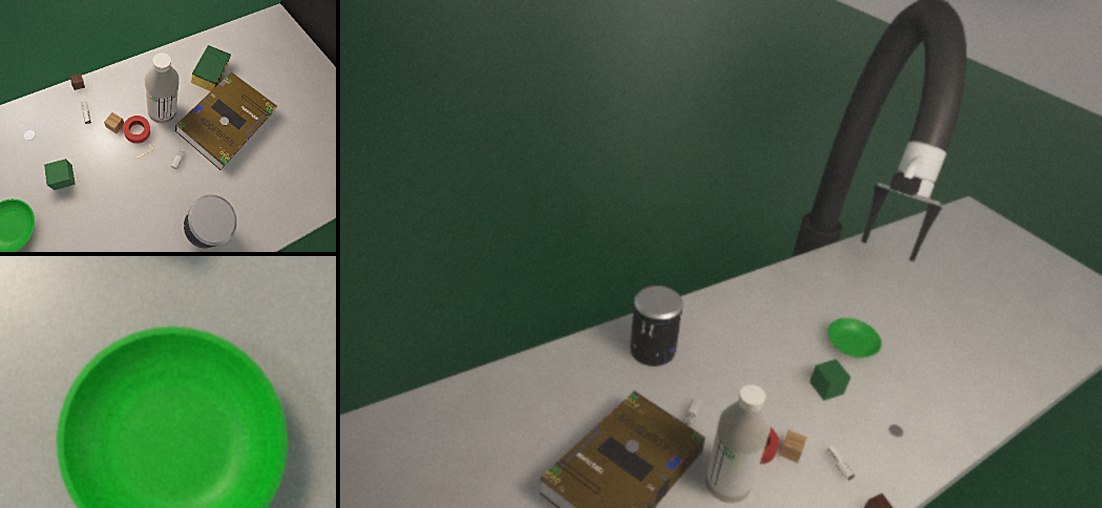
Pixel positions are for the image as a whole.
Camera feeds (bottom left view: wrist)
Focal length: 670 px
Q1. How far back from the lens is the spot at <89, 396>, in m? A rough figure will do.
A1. around 0.29 meters

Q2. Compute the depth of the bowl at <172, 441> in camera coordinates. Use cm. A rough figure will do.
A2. around 29 centimeters

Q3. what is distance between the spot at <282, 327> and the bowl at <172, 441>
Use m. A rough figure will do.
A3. around 0.07 meters

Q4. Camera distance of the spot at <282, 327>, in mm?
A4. around 302 millimeters

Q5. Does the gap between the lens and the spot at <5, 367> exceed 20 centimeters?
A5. yes

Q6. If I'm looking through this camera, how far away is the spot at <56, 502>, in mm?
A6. around 296 millimeters

